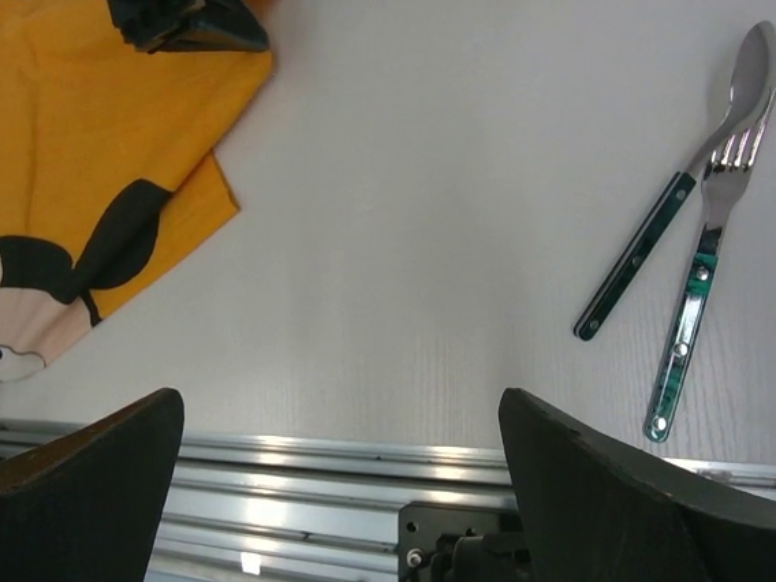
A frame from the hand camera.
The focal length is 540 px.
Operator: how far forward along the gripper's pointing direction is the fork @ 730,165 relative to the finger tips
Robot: Something like 19.4 cm.
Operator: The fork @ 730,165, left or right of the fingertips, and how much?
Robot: 23.1 cm to the right, more or less.
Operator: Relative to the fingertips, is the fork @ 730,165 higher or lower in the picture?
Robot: The fork @ 730,165 is higher in the picture.
